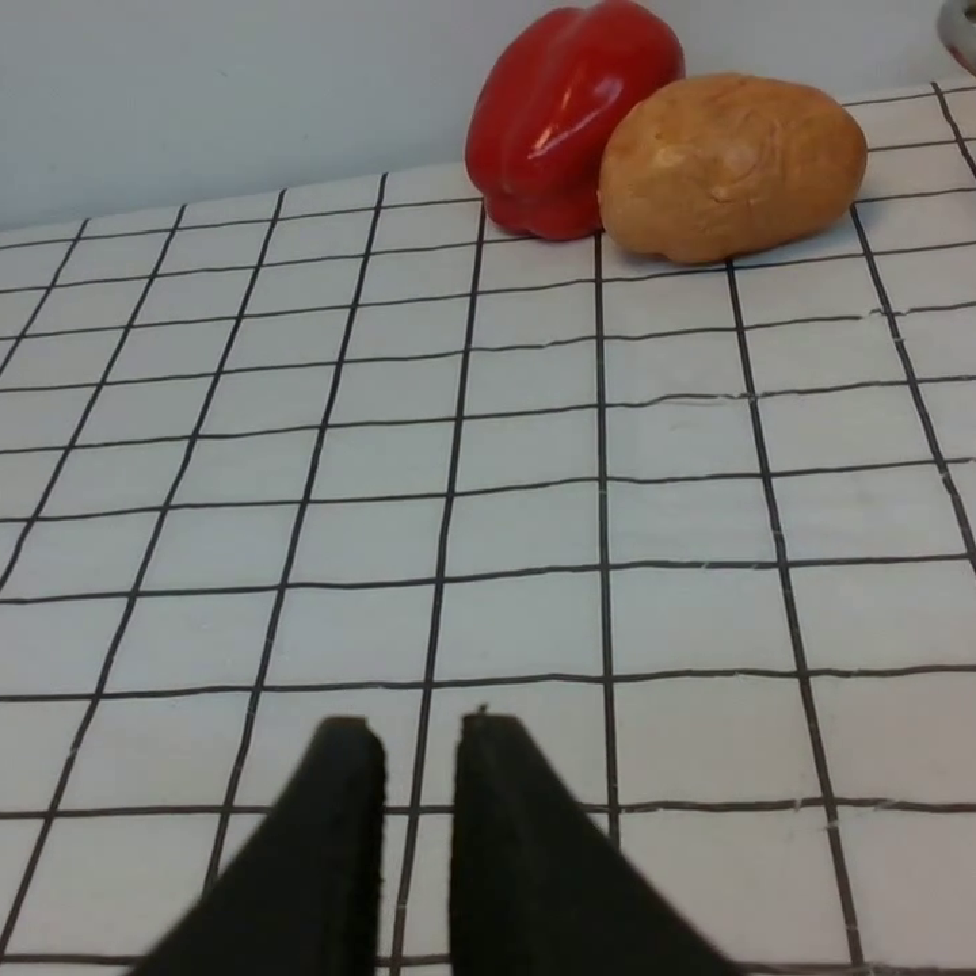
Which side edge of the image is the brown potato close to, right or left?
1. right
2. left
1.
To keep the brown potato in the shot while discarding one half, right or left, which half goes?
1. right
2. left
2.
